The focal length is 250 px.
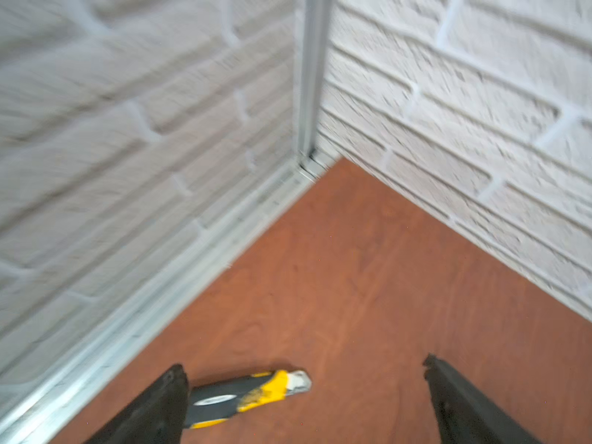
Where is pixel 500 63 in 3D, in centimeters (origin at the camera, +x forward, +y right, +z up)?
(25.5, 21.6, 15.6)

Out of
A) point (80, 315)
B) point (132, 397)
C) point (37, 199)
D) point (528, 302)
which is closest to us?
point (37, 199)

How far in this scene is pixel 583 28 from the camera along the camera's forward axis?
0.21m

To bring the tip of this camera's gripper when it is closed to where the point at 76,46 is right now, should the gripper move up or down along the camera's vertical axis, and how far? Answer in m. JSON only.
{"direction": "up", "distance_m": 0.165}

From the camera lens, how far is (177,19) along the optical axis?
22.2cm

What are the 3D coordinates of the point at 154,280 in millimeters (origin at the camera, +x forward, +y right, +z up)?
(377, -206, -81)

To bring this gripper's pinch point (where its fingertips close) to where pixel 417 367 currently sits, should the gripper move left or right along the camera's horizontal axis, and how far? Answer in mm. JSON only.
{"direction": "right", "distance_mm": 147}

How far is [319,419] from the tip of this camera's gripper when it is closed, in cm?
23.8

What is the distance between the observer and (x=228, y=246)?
38.8cm

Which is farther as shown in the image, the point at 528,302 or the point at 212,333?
the point at 528,302

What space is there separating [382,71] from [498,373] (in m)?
0.40

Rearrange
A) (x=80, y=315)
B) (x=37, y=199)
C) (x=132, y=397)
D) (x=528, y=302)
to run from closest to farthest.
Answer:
(x=37, y=199)
(x=132, y=397)
(x=80, y=315)
(x=528, y=302)

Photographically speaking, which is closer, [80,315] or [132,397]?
[132,397]

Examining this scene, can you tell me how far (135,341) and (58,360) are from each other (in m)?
0.10

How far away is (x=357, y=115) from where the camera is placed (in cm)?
41.2

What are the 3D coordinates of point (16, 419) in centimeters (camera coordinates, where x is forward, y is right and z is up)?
(29.6, -31.8, -21.0)

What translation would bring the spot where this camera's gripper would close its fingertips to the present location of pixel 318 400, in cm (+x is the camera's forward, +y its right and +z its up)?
(18.8, 2.0, -14.0)

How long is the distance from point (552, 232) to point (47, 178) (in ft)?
1.82

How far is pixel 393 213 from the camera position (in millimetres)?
410

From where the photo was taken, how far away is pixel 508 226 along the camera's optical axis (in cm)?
34.7

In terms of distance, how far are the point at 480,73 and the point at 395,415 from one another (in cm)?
37.6

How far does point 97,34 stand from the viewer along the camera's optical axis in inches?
7.36

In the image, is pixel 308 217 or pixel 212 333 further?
pixel 308 217

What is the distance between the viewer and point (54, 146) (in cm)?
20.4

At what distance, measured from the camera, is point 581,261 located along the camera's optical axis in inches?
12.11

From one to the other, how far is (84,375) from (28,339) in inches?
2.71

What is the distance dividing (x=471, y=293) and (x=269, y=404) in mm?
312
